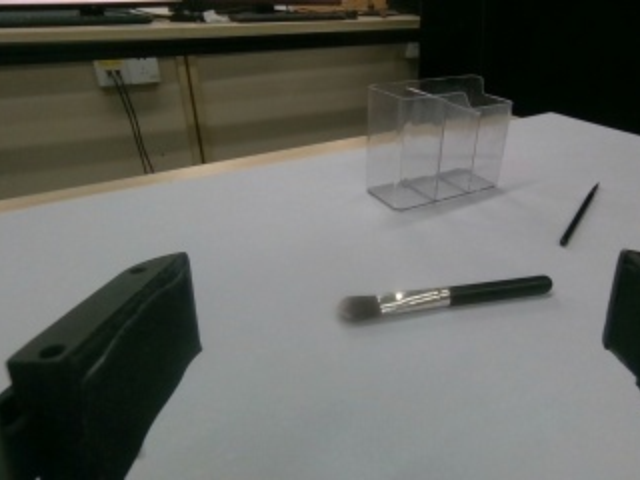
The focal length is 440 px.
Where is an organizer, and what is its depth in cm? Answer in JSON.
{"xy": [437, 123], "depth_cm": 36.5}
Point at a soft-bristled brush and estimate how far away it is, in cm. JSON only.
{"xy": [367, 307], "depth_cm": 26.4}
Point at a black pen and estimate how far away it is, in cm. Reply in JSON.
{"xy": [581, 213], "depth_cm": 38.9}
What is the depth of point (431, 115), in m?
0.359
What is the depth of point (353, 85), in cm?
170.3
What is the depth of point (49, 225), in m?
0.362
